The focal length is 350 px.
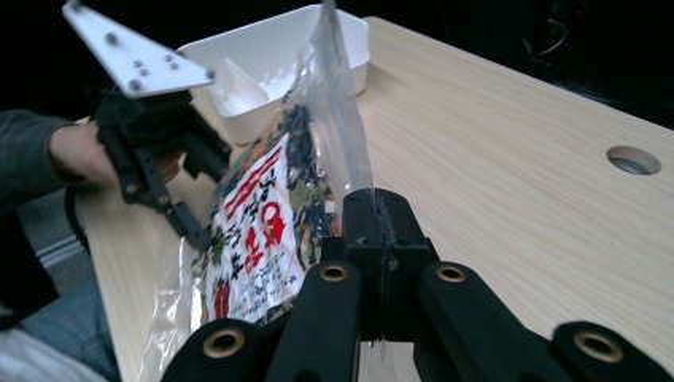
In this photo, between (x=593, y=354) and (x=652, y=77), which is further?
(x=652, y=77)

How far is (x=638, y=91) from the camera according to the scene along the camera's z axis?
52.34 inches

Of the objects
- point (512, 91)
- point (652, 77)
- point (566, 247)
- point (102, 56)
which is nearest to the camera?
point (102, 56)

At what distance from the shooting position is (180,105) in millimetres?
278

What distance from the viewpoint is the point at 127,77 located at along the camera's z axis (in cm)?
22.7

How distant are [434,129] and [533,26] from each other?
1276 millimetres

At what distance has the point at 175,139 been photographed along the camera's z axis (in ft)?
0.936

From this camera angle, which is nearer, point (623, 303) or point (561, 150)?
point (623, 303)

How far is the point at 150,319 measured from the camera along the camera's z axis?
28.9cm

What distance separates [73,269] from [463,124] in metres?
1.184

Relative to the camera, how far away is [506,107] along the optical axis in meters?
0.439

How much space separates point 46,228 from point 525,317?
55.13 inches

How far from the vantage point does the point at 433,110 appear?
44.7 centimetres

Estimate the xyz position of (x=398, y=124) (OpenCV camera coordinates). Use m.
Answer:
(0.077, -0.082, 0.433)

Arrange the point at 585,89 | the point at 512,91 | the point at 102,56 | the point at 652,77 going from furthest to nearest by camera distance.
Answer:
the point at 585,89
the point at 652,77
the point at 512,91
the point at 102,56

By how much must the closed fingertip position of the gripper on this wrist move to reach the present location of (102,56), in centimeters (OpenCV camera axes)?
(-16.1, -9.4, 11.0)

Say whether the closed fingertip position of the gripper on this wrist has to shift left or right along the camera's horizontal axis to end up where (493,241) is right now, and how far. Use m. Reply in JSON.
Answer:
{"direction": "right", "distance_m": 0.131}

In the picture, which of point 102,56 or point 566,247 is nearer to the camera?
point 102,56

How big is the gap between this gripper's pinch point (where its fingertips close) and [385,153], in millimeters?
294

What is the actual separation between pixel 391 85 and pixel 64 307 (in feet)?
1.643

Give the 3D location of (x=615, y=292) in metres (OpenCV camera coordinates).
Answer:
(0.216, 0.078, 0.264)

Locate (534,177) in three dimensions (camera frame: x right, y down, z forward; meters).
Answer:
(0.203, -0.013, 0.352)

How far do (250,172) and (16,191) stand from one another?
29.1 centimetres

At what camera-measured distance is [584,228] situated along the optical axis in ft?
1.002

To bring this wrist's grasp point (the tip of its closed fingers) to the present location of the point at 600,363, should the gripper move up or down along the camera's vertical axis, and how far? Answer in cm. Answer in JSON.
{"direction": "down", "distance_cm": 1.9}

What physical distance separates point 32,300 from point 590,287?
2.167 ft

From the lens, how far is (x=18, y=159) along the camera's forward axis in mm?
318
